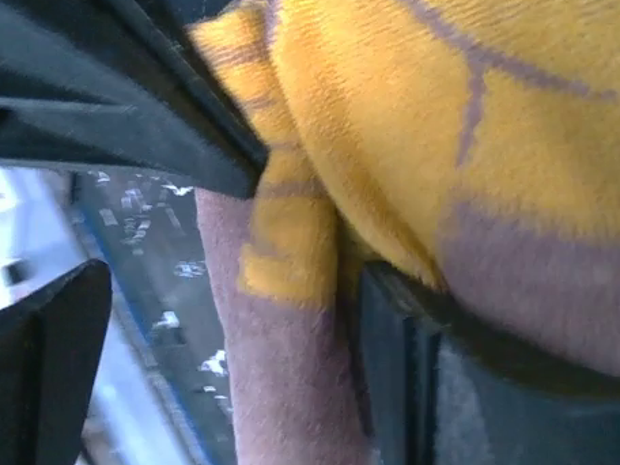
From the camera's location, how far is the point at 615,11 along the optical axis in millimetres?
79

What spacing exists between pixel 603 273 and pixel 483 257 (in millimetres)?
19

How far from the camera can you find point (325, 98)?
11.9 centimetres

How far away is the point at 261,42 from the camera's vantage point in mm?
130

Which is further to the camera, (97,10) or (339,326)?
(339,326)

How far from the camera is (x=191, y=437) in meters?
0.386

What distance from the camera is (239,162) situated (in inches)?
5.54

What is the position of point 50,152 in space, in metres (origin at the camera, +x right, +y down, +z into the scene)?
(-0.069, -0.021, 0.151)

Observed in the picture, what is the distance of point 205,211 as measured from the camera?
0.511ft

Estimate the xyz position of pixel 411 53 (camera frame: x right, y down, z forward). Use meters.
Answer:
(0.017, -0.031, 0.101)

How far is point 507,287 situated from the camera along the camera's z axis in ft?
0.340

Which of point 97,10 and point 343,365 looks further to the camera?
point 343,365

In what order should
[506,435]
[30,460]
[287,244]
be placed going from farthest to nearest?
1. [287,244]
2. [30,460]
3. [506,435]

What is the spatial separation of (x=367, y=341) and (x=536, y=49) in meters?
0.078

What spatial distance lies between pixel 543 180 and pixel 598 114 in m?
0.013

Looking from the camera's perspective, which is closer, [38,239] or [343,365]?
[343,365]

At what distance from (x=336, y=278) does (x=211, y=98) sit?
0.052 m

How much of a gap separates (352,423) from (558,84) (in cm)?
9.5

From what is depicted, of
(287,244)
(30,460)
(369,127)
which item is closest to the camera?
(30,460)

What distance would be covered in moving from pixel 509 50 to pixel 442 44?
0.011 meters

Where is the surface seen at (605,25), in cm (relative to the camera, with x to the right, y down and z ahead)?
(3.9, -2.8, 8.0)

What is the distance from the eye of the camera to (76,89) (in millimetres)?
129

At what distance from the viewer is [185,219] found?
9.94 inches
